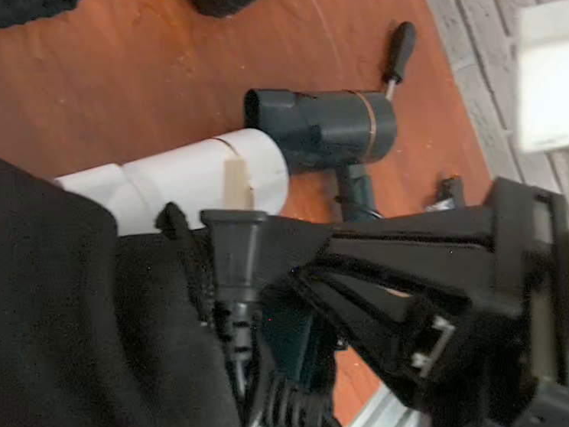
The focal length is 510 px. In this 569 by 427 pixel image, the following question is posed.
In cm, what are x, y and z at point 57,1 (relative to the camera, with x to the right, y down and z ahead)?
(-14.9, -12.8, 33.8)

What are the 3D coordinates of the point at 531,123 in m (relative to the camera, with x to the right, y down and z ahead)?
(0.064, -0.021, 0.142)

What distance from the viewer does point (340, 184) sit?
491mm

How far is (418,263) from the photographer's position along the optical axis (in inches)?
7.45

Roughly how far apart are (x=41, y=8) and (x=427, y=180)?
454mm

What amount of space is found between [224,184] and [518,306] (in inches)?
8.11

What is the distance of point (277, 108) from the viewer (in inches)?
16.04

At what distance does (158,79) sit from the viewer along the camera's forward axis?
1.297ft

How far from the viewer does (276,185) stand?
1.211 ft

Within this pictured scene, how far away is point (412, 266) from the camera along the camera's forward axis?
7.44 inches

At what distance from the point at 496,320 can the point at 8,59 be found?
310 millimetres

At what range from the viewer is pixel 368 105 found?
470 mm

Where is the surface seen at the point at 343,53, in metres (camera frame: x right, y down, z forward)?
(0.060, -0.156, 0.569)

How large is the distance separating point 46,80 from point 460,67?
24.75 inches

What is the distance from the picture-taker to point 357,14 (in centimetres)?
60.0

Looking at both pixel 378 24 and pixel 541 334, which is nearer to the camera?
pixel 541 334

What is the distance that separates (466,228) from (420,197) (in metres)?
0.430

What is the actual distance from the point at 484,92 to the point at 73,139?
0.635 metres

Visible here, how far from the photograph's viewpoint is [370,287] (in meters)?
0.214
